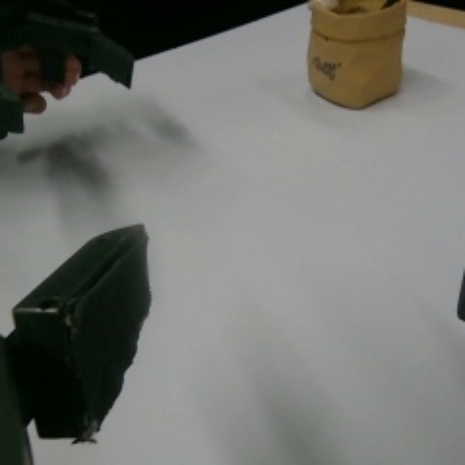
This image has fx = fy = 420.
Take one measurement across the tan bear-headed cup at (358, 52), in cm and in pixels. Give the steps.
Real span ≈ 7.6 cm
Edge pixels: (309, 49), (402, 56)
Span in pixels = sqrt((402 - 309)^2 + (56 - 49)^2) = 93 px
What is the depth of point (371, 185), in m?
0.282
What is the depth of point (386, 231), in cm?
24.8
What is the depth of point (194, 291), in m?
0.238
